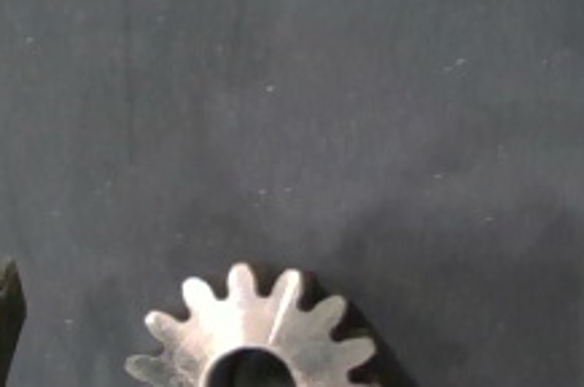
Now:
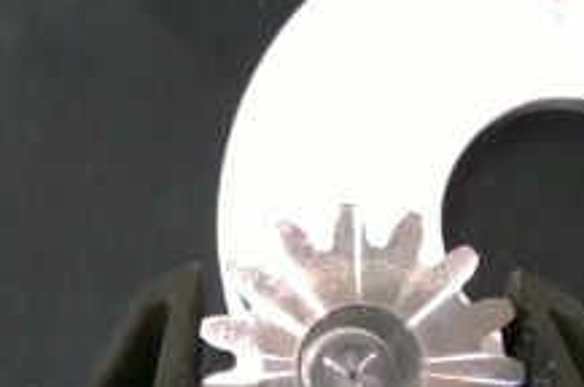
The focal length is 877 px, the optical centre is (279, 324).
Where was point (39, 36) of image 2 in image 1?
out of view
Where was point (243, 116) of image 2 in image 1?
out of view
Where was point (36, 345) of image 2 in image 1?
out of view
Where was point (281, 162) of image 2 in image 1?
out of view
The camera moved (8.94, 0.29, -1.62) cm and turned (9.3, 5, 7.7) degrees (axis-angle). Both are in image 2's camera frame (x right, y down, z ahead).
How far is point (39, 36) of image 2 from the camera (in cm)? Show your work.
In image 1: out of view, so can't triangulate
Depth ≈ 18.2 cm
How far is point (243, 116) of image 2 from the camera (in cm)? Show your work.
In image 1: out of view, so can't triangulate
Depth ≈ 16.9 cm
